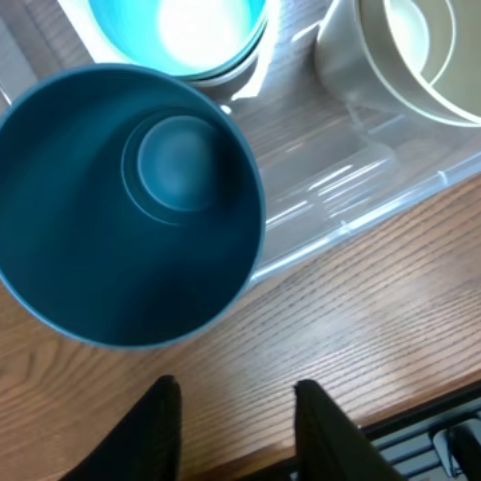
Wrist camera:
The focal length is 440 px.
### to point at the light blue cup located at (187, 38) how must the gripper move in left right and up down
Answer in centimetres.
left 2.9 cm / up 6.8 cm

### In gripper-forward terms, how far away is the light blue cup located at (187, 38) from the tips (centimetres)?
19.7 cm

